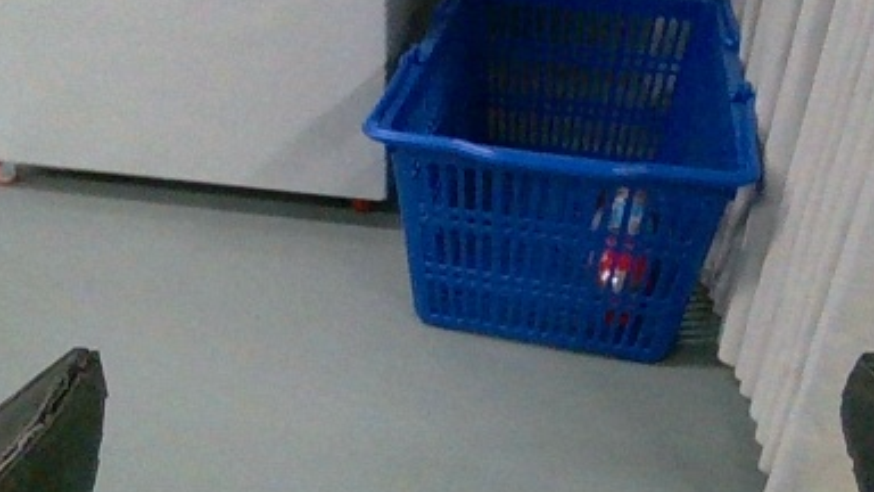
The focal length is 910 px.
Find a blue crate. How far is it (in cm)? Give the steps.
Location: (545, 217)
Edges: (377, 140), (750, 183)
Apparent span = √((750 − 377)² + (183 − 140)²) = 375 px
Physical span ≈ 30.4 cm
Depth = focal length × physical span / apparent span = 910 × 30.4 / 375 = 73.8 cm
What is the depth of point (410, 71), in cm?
86.4
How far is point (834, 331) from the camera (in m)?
0.601
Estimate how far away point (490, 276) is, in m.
0.851
